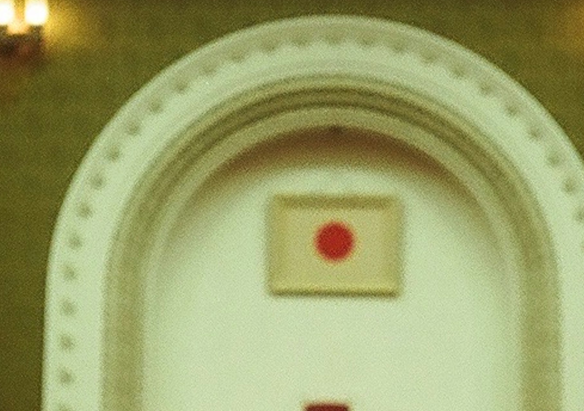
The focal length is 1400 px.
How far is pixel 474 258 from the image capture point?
1388 centimetres

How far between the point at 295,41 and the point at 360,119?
3.19 feet

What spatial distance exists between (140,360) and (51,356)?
95 centimetres

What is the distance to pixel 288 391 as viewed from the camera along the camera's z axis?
1369 cm

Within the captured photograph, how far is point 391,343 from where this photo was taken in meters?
13.7

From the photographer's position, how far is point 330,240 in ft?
45.5

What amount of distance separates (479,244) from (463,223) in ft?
0.88

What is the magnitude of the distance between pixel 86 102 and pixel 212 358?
9.11 ft

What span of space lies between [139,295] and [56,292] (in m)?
0.88

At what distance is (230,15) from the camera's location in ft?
43.9

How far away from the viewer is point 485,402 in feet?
44.6

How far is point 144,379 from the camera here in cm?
1361

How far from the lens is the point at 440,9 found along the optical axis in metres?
13.3

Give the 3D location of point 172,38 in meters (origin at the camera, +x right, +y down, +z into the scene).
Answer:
(-1.13, -1.58, 13.35)

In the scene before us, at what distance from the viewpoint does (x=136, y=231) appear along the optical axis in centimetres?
1332

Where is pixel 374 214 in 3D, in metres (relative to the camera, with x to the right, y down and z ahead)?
(0.83, 0.09, 13.91)

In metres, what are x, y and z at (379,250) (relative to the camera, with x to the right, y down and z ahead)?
(0.87, 0.44, 13.83)

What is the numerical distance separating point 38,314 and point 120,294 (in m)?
0.78
